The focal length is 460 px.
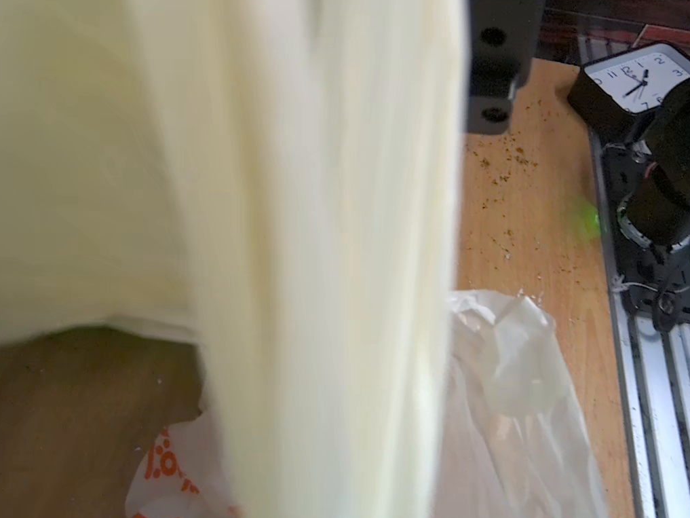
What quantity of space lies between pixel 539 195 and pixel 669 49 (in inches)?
10.80

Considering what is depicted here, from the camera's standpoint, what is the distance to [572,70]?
0.589 m

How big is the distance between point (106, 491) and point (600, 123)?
58.5 cm

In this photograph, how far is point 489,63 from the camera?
0.358ft

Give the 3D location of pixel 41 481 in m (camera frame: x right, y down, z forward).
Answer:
(-0.211, 0.144, 0.332)

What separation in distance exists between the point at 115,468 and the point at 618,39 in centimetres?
74.5

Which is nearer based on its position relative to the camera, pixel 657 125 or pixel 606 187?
pixel 657 125

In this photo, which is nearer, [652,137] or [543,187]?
[652,137]

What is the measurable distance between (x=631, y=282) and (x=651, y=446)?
13.7cm

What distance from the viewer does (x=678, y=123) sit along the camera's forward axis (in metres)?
0.367

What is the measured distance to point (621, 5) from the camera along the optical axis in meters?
0.577

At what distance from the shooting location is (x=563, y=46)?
63.0cm

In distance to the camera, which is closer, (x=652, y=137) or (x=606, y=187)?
(x=652, y=137)

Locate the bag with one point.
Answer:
(41,102)

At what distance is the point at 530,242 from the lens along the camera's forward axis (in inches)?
17.80

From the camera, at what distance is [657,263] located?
430 millimetres

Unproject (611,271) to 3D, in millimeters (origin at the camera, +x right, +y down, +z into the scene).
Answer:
(260, 11, 438)

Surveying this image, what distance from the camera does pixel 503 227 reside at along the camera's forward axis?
45.9 cm
